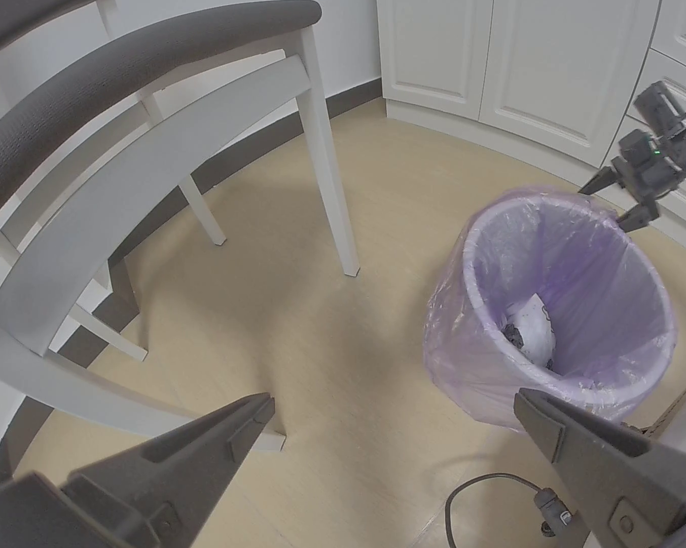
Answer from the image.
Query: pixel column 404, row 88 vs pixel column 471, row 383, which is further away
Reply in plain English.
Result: That's pixel column 404, row 88.
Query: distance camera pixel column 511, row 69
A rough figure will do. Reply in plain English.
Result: Maybe 0.49 metres.
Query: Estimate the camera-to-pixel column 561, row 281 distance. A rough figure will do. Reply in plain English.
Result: 0.28 metres, roughly.
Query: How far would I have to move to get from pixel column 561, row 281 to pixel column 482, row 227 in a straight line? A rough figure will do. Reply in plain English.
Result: Around 0.17 metres, point to point.
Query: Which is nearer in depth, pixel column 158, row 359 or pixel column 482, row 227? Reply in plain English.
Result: It's pixel column 482, row 227.
